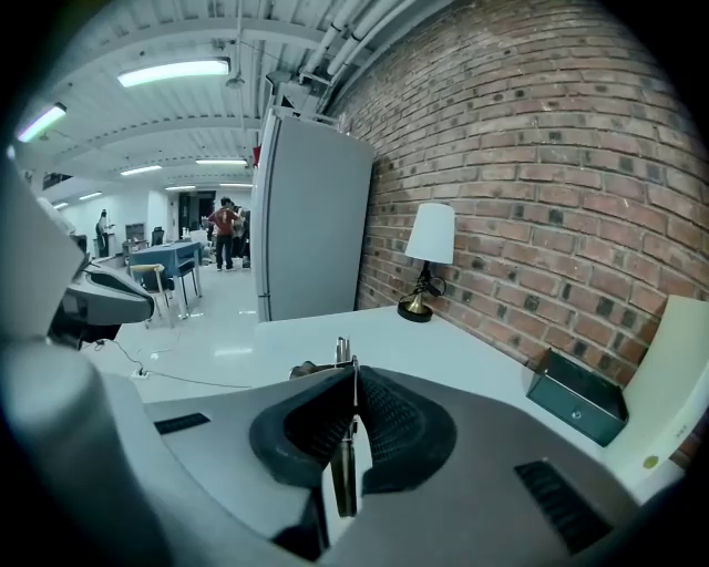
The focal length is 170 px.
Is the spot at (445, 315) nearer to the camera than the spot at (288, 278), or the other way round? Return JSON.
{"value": "spot at (445, 315)"}
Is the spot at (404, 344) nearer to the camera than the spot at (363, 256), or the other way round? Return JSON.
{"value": "spot at (404, 344)"}
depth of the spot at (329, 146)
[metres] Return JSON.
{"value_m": 0.657}
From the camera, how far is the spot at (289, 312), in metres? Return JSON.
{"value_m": 0.842}
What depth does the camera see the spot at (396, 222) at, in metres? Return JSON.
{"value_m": 0.778}
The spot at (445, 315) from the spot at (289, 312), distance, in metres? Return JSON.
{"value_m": 0.734}
